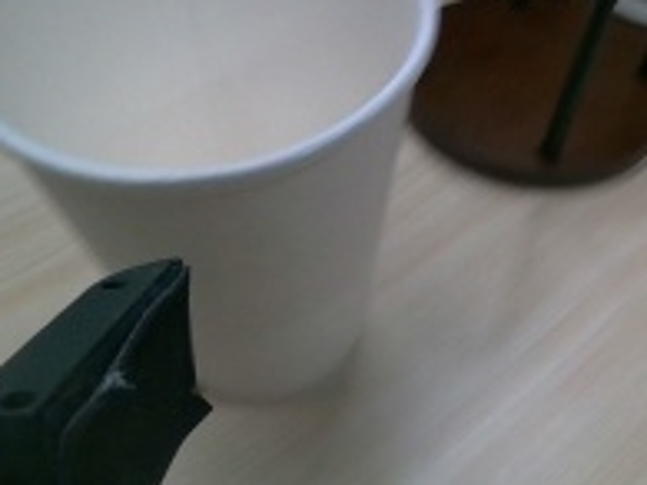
(1) Check whether the spot at pixel (111, 373) lies at a greater depth than the spot at pixel (74, 200).
Solution: no
(2) What's farther from the viewpoint: the spot at pixel (117, 360) or the spot at pixel (396, 310)?
Solution: spot at pixel (396, 310)
(3) What's the depth of the spot at pixel (399, 406) in this frame? [centimetres] Just the number.
Solution: 20.5
